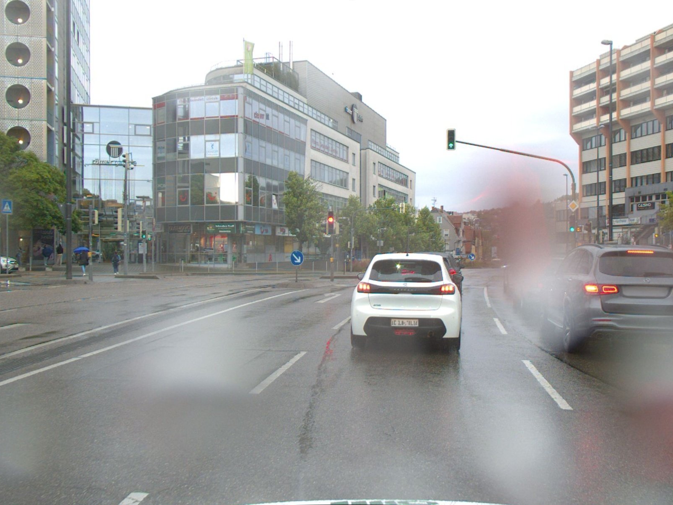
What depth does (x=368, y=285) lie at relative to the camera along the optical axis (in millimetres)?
9990

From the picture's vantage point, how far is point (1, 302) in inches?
683

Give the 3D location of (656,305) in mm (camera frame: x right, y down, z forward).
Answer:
(4531, 715, 9540)

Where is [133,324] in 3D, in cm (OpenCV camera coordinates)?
(-388, 132, 1310)

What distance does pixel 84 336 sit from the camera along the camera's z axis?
1140 centimetres

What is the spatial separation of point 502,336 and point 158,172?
60515 mm

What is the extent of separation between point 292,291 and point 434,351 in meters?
13.9

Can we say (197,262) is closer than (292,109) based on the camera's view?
Yes

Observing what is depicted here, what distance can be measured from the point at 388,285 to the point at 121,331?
483 cm

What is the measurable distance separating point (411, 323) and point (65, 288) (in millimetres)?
16834

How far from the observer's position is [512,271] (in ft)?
78.2

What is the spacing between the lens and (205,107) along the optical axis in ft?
212

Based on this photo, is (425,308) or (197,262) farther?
(197,262)

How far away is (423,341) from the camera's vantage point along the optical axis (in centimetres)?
981

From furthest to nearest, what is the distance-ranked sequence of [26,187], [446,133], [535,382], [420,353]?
1. [26,187]
2. [446,133]
3. [420,353]
4. [535,382]

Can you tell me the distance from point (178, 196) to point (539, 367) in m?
60.3

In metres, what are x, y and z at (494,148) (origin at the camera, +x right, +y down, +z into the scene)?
(7.70, -4.84, 33.04)

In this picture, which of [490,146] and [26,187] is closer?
[490,146]

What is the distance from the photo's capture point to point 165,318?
13971mm

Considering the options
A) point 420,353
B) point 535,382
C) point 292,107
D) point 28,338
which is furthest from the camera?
point 292,107

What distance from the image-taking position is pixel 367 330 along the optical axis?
992 cm

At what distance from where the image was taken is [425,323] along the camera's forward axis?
31.5 feet

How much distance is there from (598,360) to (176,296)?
13857 mm
